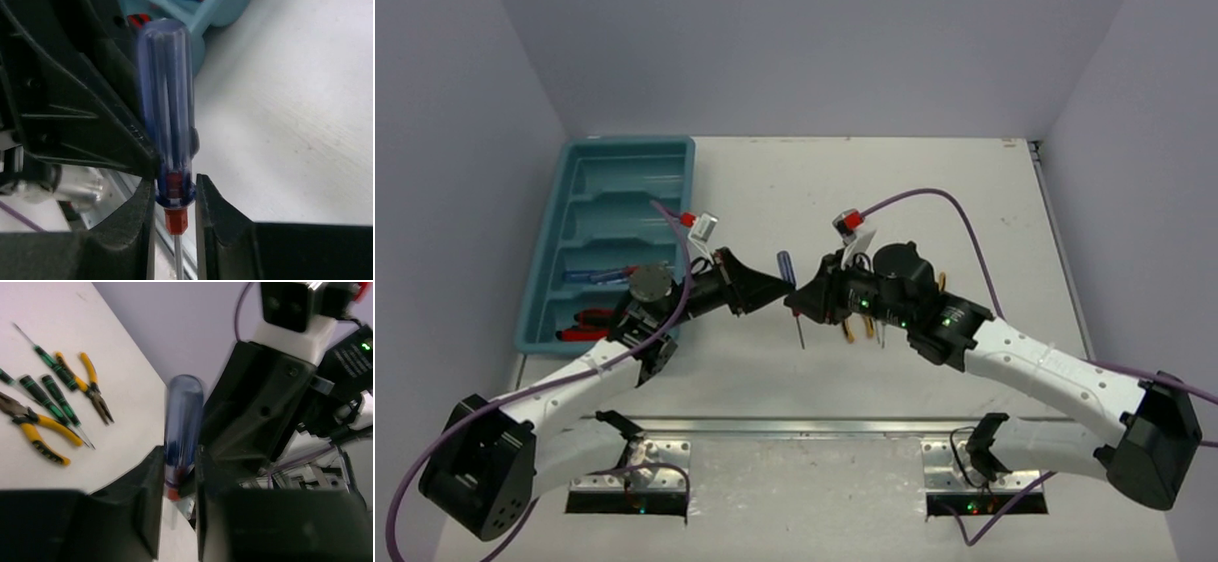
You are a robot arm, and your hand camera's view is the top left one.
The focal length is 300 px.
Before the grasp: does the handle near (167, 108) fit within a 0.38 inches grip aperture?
No.
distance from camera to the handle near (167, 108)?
4.7 inches.
